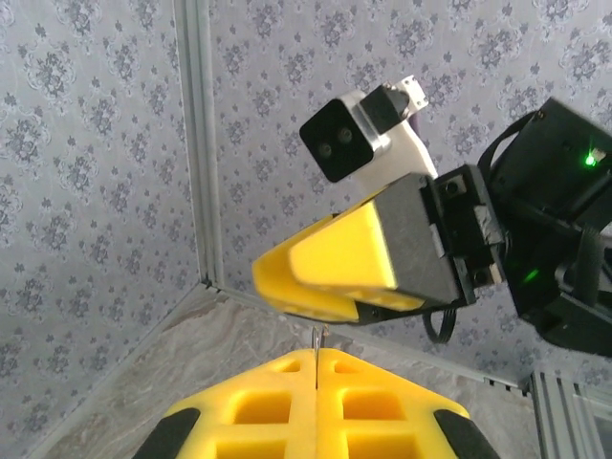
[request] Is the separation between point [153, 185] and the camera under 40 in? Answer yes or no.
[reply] yes
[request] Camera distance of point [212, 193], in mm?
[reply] Around 796 mm.
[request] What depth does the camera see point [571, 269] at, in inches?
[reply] Depth: 8.9 in.
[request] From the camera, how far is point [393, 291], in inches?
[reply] About 5.6 in from the camera.
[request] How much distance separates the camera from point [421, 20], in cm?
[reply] About 52.2 cm.
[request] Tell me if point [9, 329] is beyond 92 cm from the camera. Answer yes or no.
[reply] no
